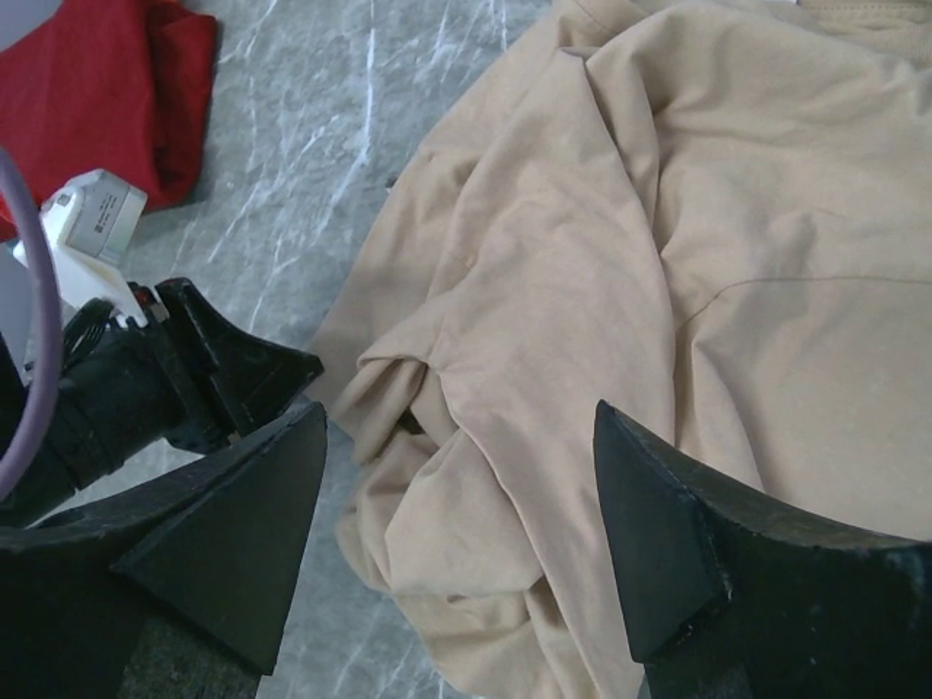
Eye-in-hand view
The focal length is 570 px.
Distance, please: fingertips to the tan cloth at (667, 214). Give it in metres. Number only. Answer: 0.194
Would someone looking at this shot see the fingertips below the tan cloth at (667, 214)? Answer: yes
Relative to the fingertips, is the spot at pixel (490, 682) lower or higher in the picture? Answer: lower
